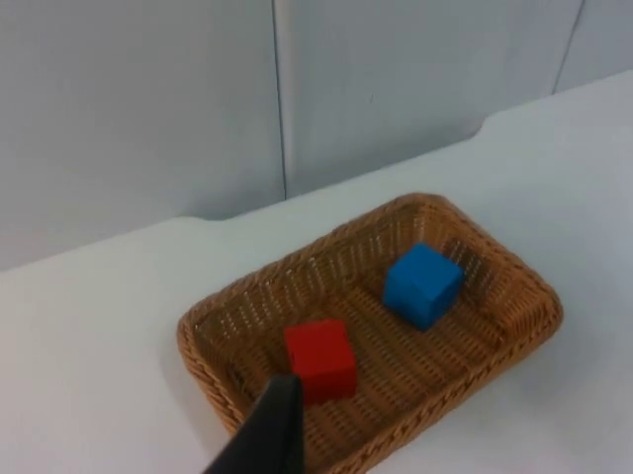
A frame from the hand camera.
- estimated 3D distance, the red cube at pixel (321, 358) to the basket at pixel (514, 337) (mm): 178
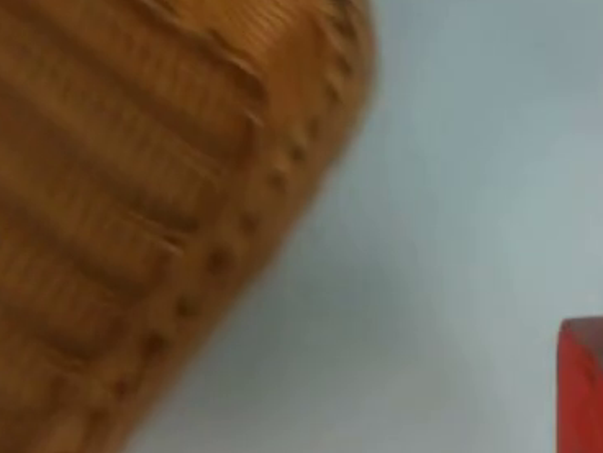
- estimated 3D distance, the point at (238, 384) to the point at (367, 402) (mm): 39
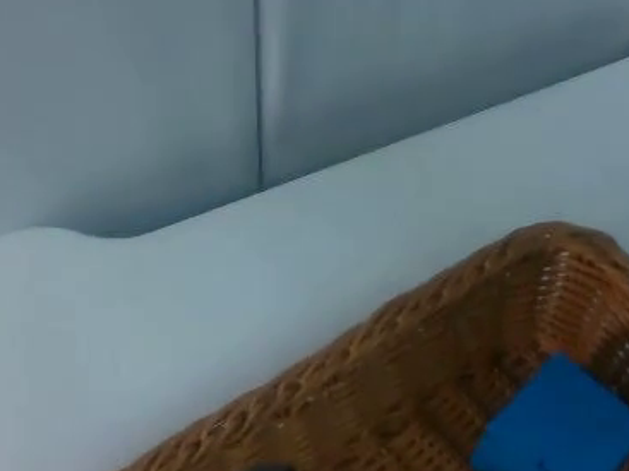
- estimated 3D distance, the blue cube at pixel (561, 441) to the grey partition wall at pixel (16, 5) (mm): 285
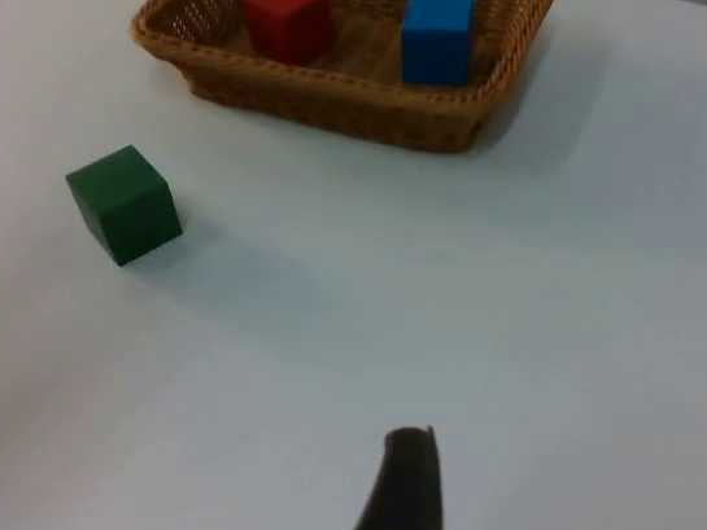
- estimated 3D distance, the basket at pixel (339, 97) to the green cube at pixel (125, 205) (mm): 161
